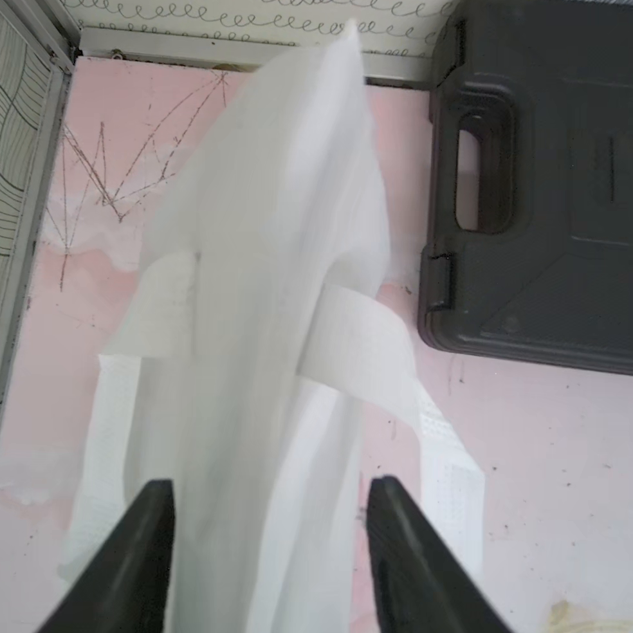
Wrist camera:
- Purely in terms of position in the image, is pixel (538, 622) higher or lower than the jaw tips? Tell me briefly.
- In the image, pixel (538, 622) appears lower than the jaw tips.
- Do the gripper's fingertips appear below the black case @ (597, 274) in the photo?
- Yes.
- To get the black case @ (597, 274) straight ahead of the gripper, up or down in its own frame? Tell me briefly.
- Go down.
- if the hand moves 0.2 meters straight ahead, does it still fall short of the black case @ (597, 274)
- No
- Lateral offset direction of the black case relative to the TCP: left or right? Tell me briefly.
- The black case lies to the gripper's right.
